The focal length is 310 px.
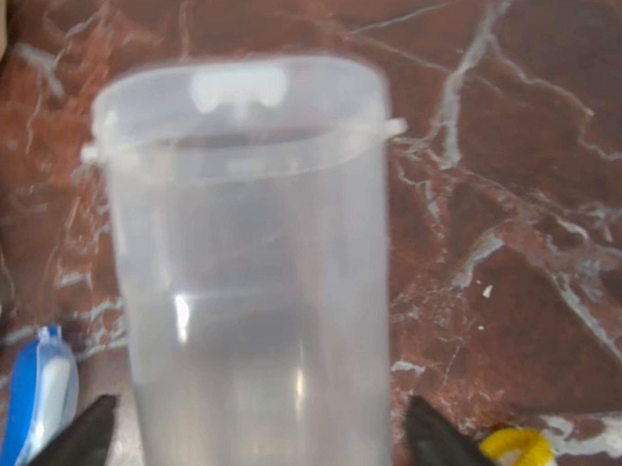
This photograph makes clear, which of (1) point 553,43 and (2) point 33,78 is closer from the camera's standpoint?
(2) point 33,78

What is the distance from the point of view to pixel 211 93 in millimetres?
136

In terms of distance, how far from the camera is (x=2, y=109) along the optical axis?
117mm

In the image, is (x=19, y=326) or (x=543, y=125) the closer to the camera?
(x=19, y=326)

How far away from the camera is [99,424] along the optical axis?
0.251ft

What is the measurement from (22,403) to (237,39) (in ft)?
0.560

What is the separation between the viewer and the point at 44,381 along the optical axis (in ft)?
0.343

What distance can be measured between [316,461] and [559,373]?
118 mm

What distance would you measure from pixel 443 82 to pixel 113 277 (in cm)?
17.5

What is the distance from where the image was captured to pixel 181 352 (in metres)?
0.129

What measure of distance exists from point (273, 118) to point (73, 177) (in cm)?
9.5

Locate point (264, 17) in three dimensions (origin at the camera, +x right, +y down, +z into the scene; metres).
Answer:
(-0.023, -0.094, 0.142)

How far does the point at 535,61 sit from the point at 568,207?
6.6 cm

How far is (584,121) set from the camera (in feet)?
0.559

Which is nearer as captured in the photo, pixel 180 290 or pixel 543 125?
pixel 180 290

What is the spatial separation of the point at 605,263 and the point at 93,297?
236 mm

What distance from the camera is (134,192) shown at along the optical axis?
0.418 ft

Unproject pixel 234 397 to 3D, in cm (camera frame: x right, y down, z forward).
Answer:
(-3.5, 6.9, 13.3)

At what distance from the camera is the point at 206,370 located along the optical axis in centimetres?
13.1

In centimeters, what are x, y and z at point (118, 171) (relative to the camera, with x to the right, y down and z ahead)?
(-8.8, -2.6, 12.7)

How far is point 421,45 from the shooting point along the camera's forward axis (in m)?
0.156
